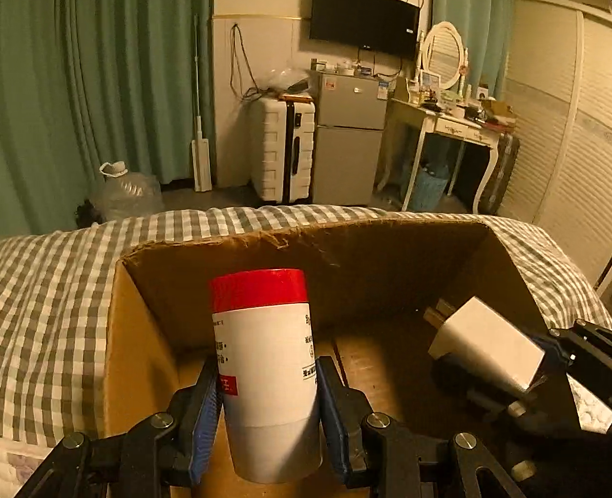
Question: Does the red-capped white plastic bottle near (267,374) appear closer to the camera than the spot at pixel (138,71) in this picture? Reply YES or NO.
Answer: YES

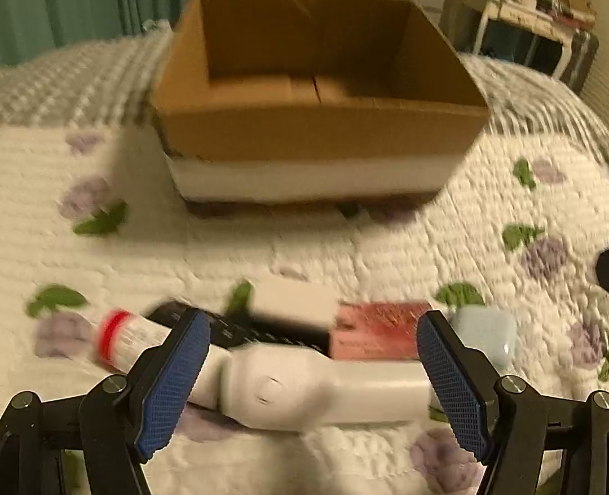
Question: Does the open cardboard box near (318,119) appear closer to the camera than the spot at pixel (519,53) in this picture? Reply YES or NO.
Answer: YES

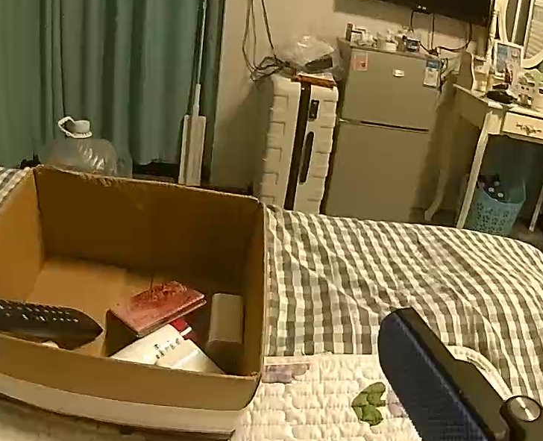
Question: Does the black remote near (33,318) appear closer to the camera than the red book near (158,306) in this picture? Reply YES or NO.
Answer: YES

